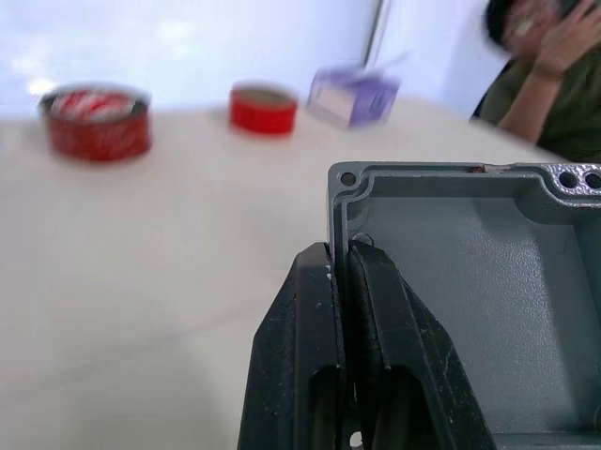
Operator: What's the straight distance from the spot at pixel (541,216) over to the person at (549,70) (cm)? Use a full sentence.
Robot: distance from the spot at pixel (541,216) to the person at (549,70) is roughly 97.4 centimetres
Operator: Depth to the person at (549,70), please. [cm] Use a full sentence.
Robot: From the lens, the person at (549,70) is about 85.3 centimetres away.
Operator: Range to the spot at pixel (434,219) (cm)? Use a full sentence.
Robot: The spot at pixel (434,219) appears at a camera distance of 11.0 centimetres.
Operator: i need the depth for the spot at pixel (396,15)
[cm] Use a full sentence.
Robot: The spot at pixel (396,15) lies at roughly 86.8 centimetres from the camera.
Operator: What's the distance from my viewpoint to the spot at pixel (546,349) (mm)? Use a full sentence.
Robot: The spot at pixel (546,349) is at a depth of 99 millimetres.
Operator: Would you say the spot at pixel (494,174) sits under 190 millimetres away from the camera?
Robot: yes
